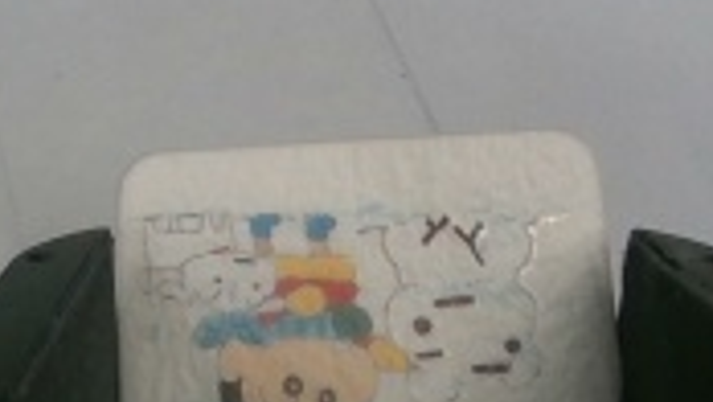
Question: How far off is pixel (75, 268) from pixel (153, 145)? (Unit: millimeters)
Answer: 106 millimeters

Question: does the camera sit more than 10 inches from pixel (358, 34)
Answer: no

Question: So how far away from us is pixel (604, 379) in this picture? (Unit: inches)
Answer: 3.4 inches

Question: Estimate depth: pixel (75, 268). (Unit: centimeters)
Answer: 8.3 centimeters

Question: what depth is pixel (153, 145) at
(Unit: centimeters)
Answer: 18.7 centimeters

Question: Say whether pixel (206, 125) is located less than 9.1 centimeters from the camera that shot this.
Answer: no

